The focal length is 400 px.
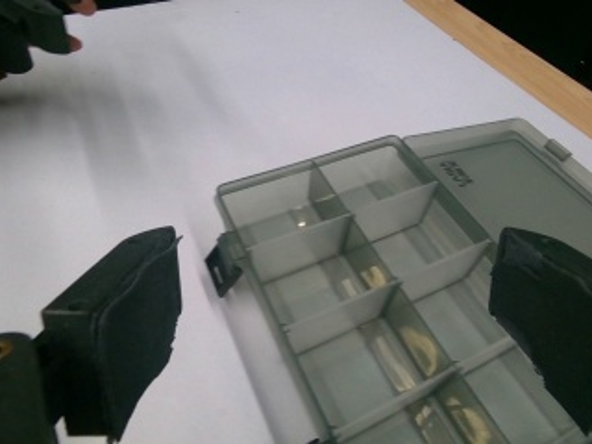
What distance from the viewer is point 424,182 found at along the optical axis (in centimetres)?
26.5

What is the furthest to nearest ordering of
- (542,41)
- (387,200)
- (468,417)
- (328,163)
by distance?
(542,41)
(328,163)
(387,200)
(468,417)

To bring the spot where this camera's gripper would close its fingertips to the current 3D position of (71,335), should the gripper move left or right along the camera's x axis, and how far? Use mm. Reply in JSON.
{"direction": "left", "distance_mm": 44}

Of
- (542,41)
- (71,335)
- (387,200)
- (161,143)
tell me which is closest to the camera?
(71,335)

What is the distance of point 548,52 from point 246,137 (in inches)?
57.78

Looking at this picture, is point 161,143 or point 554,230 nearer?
point 554,230

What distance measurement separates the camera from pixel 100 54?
1.296 feet

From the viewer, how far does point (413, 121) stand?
0.353m

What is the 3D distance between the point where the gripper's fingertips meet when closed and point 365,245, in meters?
0.116

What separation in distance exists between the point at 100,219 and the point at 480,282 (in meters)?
0.252

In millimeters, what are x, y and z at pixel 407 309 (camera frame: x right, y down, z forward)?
(56, 44, 201)

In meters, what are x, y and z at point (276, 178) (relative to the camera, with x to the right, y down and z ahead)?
(-0.012, -0.027, 0.252)

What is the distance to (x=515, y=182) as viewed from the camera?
308 mm

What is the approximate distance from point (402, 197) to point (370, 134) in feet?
0.371

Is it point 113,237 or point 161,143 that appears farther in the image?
point 161,143

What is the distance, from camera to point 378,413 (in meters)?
0.172

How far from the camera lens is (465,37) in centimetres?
48.3

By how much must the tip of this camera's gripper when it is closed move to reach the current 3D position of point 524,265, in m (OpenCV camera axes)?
(0.038, 0.003, -0.029)

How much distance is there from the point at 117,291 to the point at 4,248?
9.61 inches

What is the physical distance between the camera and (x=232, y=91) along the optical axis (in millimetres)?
369

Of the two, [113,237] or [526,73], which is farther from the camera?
[526,73]

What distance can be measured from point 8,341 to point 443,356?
0.565 feet

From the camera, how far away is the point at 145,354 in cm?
7.5

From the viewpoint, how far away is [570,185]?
30.8 centimetres

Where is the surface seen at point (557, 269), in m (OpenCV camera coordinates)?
(0.050, 0.009, 0.075)

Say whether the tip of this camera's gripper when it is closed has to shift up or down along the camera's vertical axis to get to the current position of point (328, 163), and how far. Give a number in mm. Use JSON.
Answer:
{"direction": "up", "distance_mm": 45}

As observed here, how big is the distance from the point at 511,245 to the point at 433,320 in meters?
0.159
